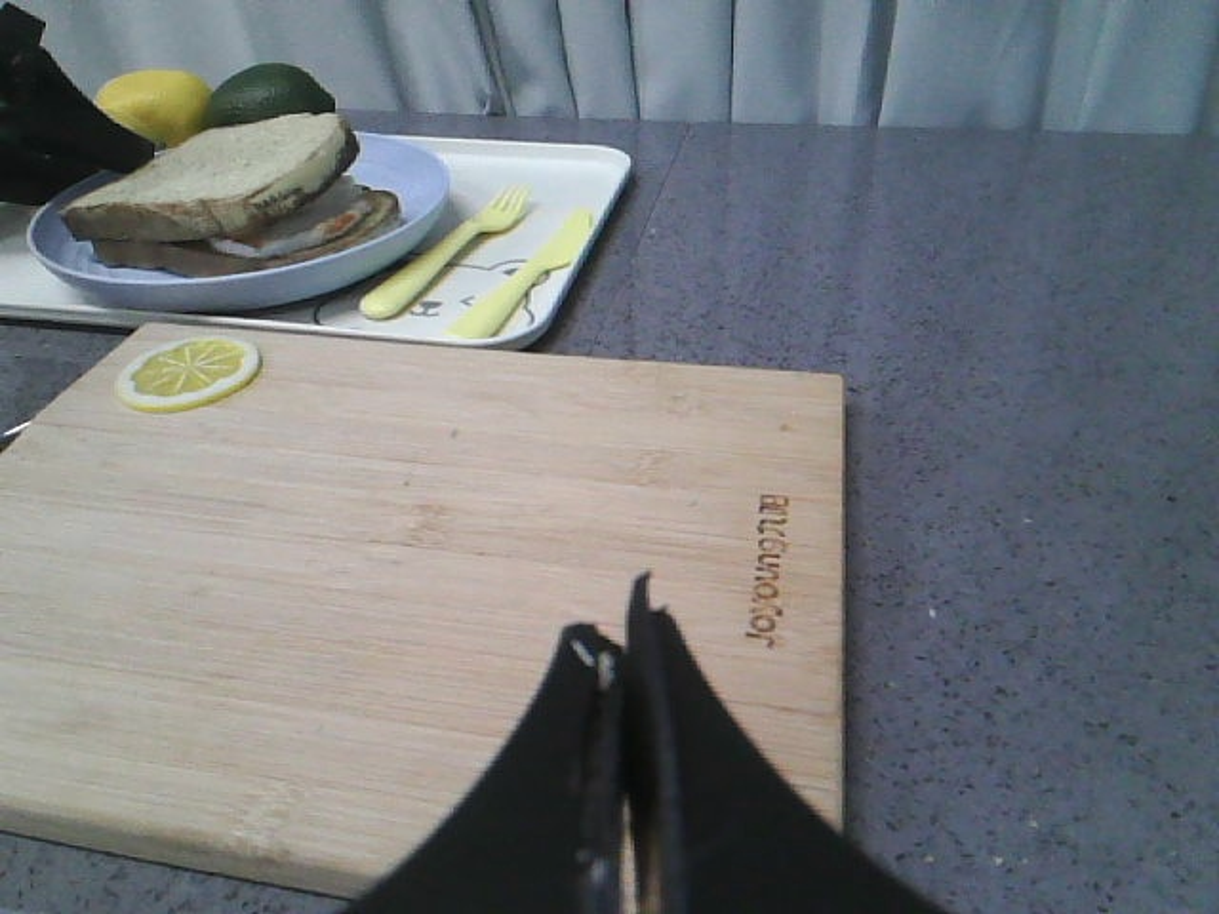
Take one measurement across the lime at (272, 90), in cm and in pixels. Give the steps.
Physical size ≈ 7.1 cm
Edges: (210, 99), (318, 84)
Size in the image = sqrt((318 - 210)^2 + (99 - 84)^2) = 109 px
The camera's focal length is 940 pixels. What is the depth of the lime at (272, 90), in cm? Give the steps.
Distance from the camera = focal length * physical size / size in the image = 940 * 7.1 / 109 = 61.2 cm
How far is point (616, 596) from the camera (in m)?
0.298
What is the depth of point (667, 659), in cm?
10.0
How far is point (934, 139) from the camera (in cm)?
66.9
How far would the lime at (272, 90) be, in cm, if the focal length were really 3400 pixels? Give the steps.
Distance from the camera = focal length * physical size / size in the image = 3400 * 7.1 / 109 = 221.5 cm
